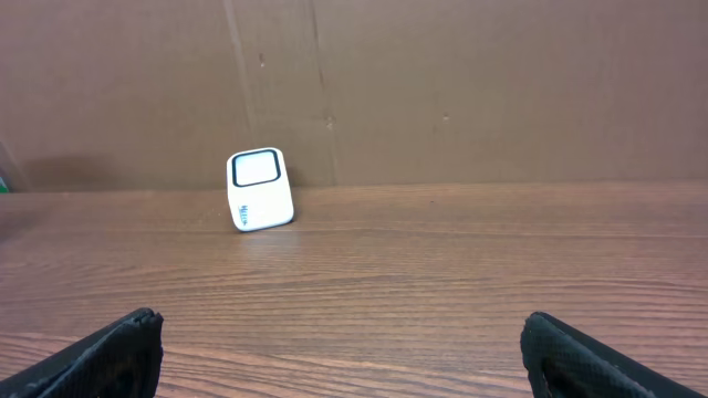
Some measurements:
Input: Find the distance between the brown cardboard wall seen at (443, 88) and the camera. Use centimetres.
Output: 55.7 centimeters.
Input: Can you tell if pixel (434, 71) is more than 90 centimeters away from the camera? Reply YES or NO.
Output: NO.
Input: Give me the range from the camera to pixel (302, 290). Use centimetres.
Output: 40.0 centimeters.
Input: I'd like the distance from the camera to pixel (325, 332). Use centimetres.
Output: 34.0 centimeters.
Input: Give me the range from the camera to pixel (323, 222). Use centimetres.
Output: 53.8 centimeters.
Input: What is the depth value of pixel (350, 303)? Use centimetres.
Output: 37.3 centimeters.
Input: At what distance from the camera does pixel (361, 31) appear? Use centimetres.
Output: 54.4 centimeters.
